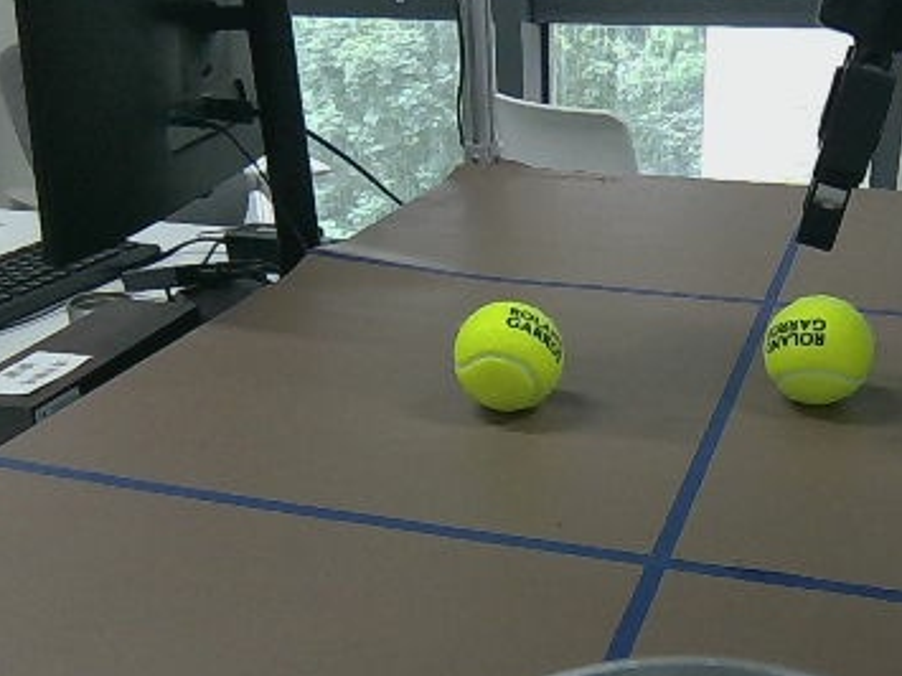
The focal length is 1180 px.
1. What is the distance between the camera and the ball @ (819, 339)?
roughly 71.4 cm
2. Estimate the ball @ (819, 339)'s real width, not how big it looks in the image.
roughly 6.5 cm
